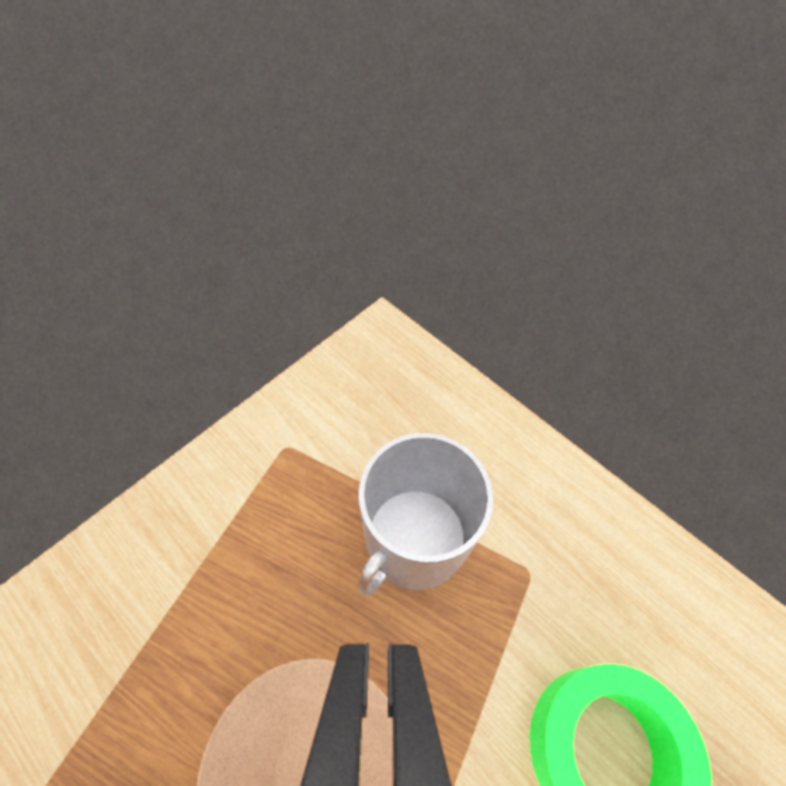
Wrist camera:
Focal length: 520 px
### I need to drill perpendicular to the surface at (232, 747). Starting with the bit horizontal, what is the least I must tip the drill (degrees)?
47

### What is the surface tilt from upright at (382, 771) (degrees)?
47

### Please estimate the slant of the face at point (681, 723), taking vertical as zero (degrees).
90

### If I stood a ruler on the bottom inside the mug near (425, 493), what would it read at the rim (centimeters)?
11.6

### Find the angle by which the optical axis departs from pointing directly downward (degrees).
31

